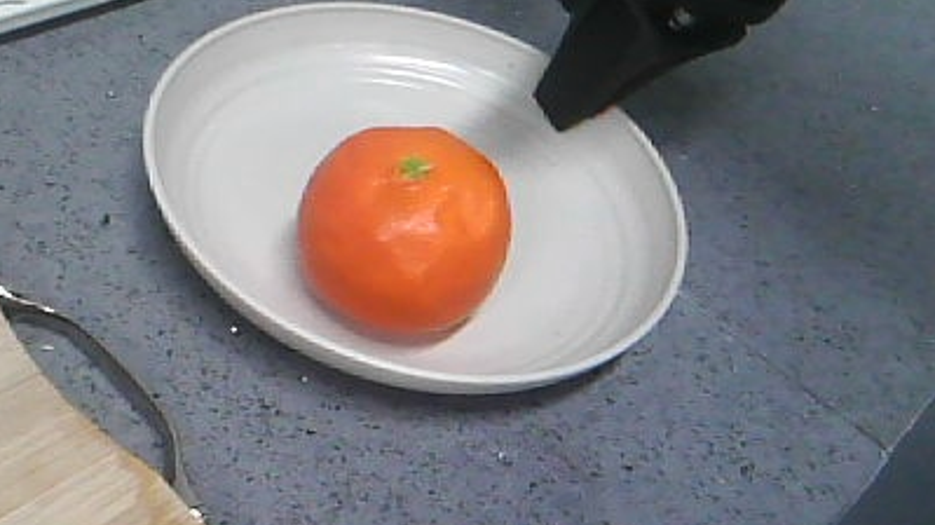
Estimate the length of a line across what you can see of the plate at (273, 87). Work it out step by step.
Physical size ≈ 19.6 cm
Edges: (149, 111), (678, 287)
Apparent size = √((678 − 149)² + (287 − 111)²) = 558 px
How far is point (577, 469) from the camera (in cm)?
37.3
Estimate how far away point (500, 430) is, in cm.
37.8
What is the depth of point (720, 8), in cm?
41.0
